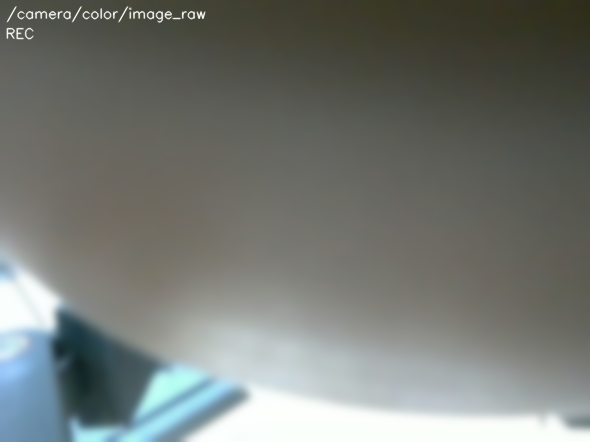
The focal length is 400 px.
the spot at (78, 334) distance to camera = 7.1 cm.
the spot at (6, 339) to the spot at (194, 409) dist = 18.5 cm.
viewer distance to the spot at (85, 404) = 7.6 cm.
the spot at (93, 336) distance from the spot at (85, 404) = 1.6 cm.
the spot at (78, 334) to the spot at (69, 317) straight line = 0.3 cm.
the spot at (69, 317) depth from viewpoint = 7.1 cm.
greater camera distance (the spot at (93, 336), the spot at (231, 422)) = The spot at (231, 422).
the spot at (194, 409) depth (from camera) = 23.2 cm.
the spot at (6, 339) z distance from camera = 7.0 cm.
